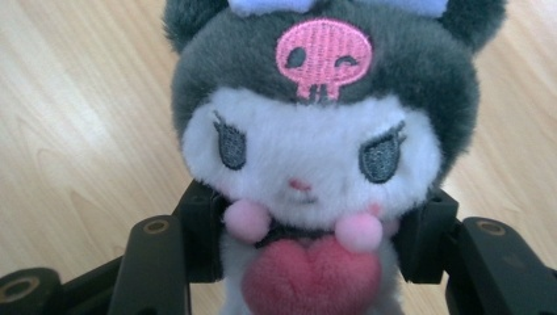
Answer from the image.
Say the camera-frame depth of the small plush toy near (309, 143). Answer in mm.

It's 65 millimetres away.

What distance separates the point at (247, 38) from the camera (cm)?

Somewhere near 6.4 centimetres.

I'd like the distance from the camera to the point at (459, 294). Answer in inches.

Looks like 2.7 inches.

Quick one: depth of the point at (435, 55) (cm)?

Somewhere near 6.1 centimetres.

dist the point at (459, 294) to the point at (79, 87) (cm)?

roughly 27.0 centimetres

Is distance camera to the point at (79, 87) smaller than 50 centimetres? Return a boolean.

True

